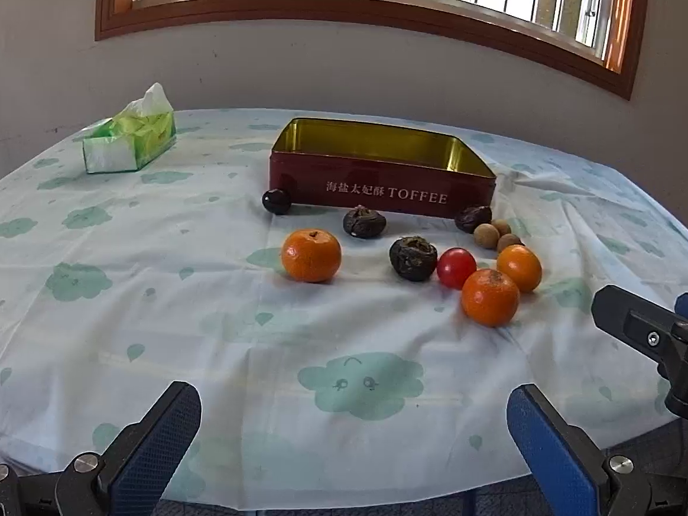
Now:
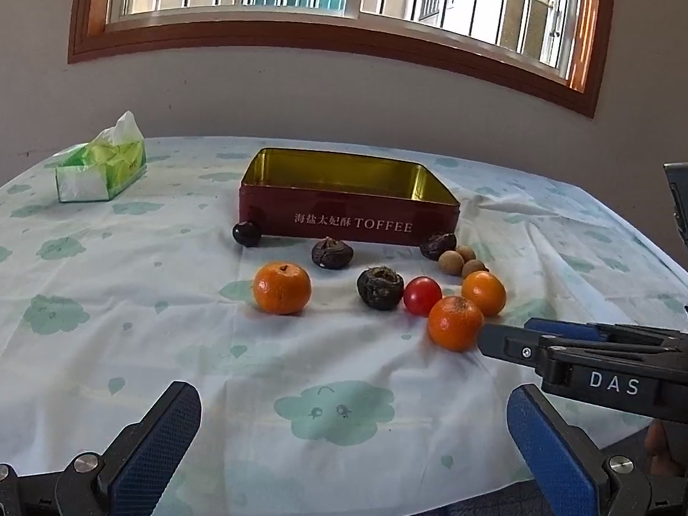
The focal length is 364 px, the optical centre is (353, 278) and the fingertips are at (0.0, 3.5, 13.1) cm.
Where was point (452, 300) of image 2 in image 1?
[487, 273]
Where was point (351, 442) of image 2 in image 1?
[376, 417]
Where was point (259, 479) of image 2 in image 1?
[278, 452]
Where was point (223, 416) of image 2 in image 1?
[243, 386]
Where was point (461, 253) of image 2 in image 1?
[496, 227]
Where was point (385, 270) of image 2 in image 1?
[418, 240]
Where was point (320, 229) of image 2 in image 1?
[352, 197]
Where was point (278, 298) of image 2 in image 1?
[306, 264]
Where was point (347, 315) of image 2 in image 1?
[378, 285]
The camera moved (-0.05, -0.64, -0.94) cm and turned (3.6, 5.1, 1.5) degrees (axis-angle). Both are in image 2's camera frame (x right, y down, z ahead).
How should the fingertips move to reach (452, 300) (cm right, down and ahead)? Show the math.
In image 1: (487, 273)
Lens distortion: small
Corrected for the turn = (487, 273) rotated by (-3.6, -5.1, -1.5) degrees = (451, 293)
Parallax in y = 293 - 300 = -7 px, too small to triangulate
Estimated depth ≈ 25.4 cm
Right of the camera ≈ 7.1 cm
Down from the camera ≈ 1.6 cm
Offset = (right, down, depth) - fingertips = (7.1, 1.6, 25.4) - (0.0, 3.5, 13.1) = (7.1, -1.9, 12.3) cm
Between the fingers? no
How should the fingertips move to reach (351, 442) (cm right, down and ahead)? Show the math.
In image 1: (376, 417)
Lens distortion: small
Corrected for the turn = (376, 417) rotated by (-3.6, -5.1, -1.5) degrees = (348, 443)
Parallax in x = 348 - 351 = -3 px, too small to triangulate
Estimated depth ≈ 17.9 cm
Right of the camera ≈ -0.1 cm
Down from the camera ≈ 8.7 cm
Offset = (right, down, depth) - fingertips = (-0.1, 8.7, 17.9) - (0.0, 3.5, 13.1) = (-0.1, 5.2, 4.8) cm
Between the fingers? no
